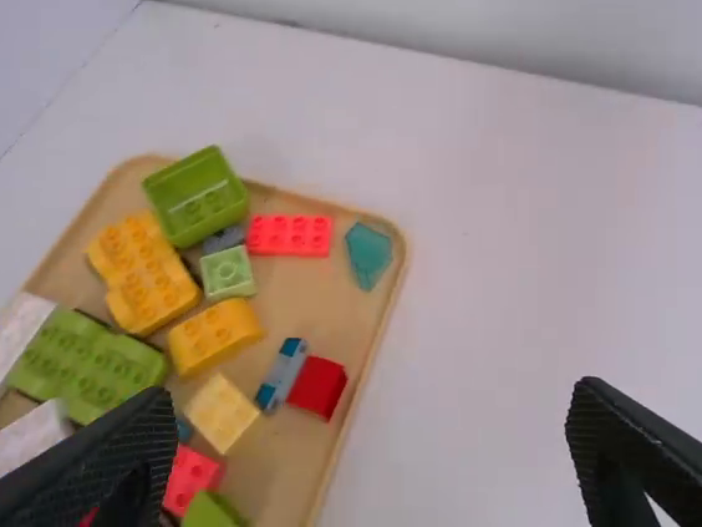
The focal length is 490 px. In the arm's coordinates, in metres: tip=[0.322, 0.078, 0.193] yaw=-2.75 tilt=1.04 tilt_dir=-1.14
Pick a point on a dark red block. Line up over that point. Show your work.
Dark red block: at (318, 386)
Where the gripper would land: (396, 503)
Gap right in the picture ~ -0.046 m
Gap up in the picture ~ 0.061 m
Picture right, in the arm's axes = (cos(yaw), sin(yaw)) = (cos(-2.75), sin(-2.75)) = (-0.924, -0.382)
Picture up, in the arm's axes = (-sin(yaw), cos(yaw)) = (0.382, -0.924)
Move = gap right * picture right + gap up * picture up = -0.046 * (-0.924, -0.382) + 0.061 * (0.382, -0.924) = (0.066, -0.039) m
Target = tip + move = (0.322, 0.078) + (0.066, -0.039) = (0.388, 0.039) m
Length of the move = sqrt(0.066**2 + (-0.039)**2) = 0.077 m
Lined up already (within 0.02 m)? 0.077 >= 0.02, so no
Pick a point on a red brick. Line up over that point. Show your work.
Red brick: at (290, 234)
Where the gripper would land: (396, 503)
Gap right in the picture ~ -0.075 m
Gap up in the picture ~ 0.180 m
Picture right, in the arm's axes = (cos(yaw), sin(yaw)) = (cos(-2.75), sin(-2.75)) = (-0.924, -0.382)
Picture up, in the arm's axes = (-sin(yaw), cos(yaw)) = (0.382, -0.924)
Move = gap right * picture right + gap up * picture up = -0.075 * (-0.924, -0.382) + 0.180 * (0.382, -0.924) = (0.138, -0.138) m
Target = tip + move = (0.322, 0.078) + (0.138, -0.138) = (0.460, -0.060) m
Length of the move = sqrt(0.138**2 + (-0.138)**2) = 0.195 m
Lined up already (within 0.02 m)? 0.195 >= 0.02, so no
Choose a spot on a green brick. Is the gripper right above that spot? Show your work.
Green brick: at (198, 196)
Where the gripper would land: (396, 503)
Gap right in the picture ~ -0.150 m
Gap up in the picture ~ 0.212 m
Picture right, in the arm's axes = (cos(yaw), sin(yaw)) = (cos(-2.75), sin(-2.75)) = (-0.924, -0.382)
Picture up, in the arm's axes = (-sin(yaw), cos(yaw)) = (0.382, -0.924)
Move = gap right * picture right + gap up * picture up = -0.150 * (-0.924, -0.382) + 0.212 * (0.382, -0.924) = (0.220, -0.139) m
Target = tip + move = (0.322, 0.078) + (0.220, -0.139) = (0.542, -0.061) m
Length of the move = sqrt(0.220**2 + (-0.139)**2) = 0.260 m
Lined up (within 0.02 m)? 0.260 >= 0.02, so no
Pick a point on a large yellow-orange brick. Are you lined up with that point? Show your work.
Large yellow-orange brick: at (148, 277)
Where the gripper would land: (396, 503)
Gap right in the picture ~ -0.173 m
Gap up in the picture ~ 0.142 m
Picture right, in the arm's axes = (cos(yaw), sin(yaw)) = (cos(-2.75), sin(-2.75)) = (-0.924, -0.382)
Picture up, in the arm's axes = (-sin(yaw), cos(yaw)) = (0.382, -0.924)
Move = gap right * picture right + gap up * picture up = -0.173 * (-0.924, -0.382) + 0.142 * (0.382, -0.924) = (0.214, -0.065) m
Target = tip + move = (0.322, 0.078) + (0.214, -0.065) = (0.536, 0.013) m
Length of the move = sqrt(0.214**2 + (-0.065)**2) = 0.224 m
Lined up (within 0.02 m)? 0.224 >= 0.02, so no
